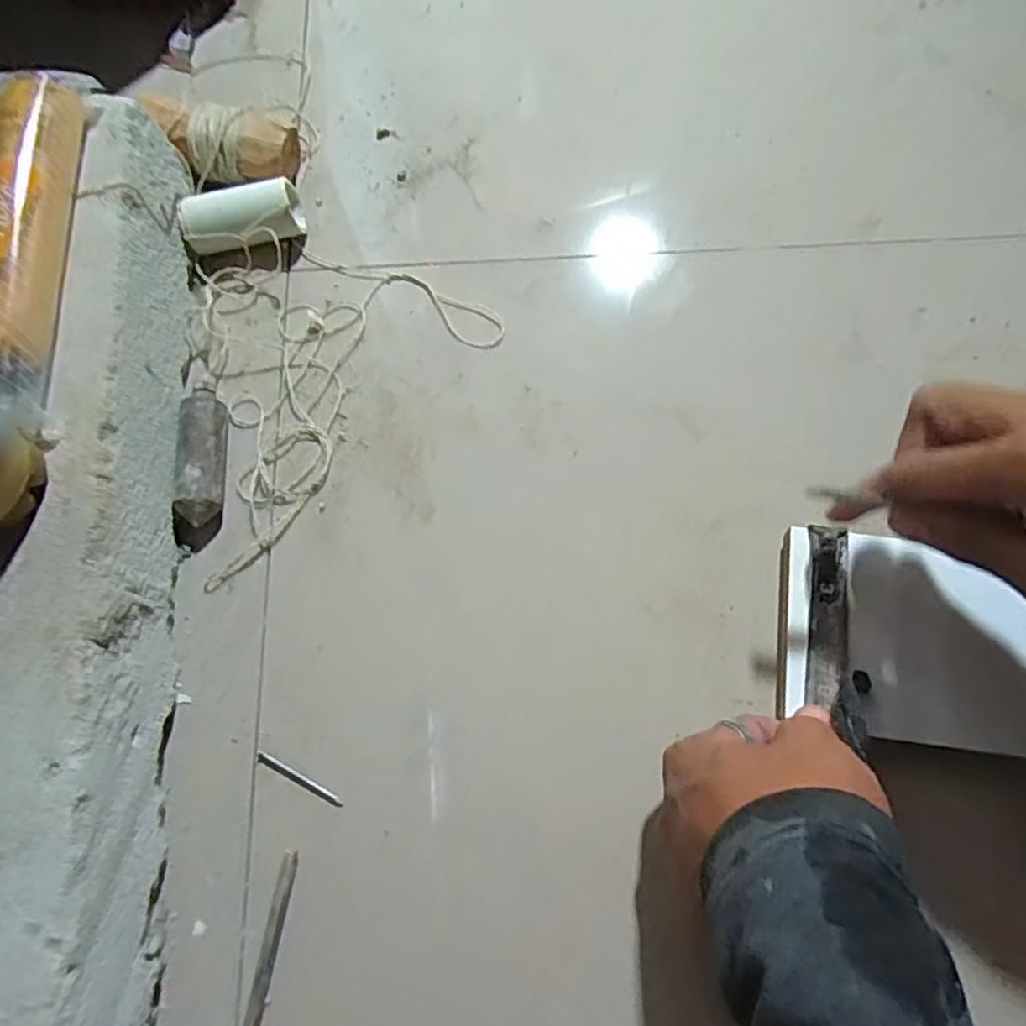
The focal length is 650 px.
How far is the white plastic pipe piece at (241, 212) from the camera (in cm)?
39.4
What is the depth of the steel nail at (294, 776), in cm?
32.3
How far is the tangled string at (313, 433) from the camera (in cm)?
38.3
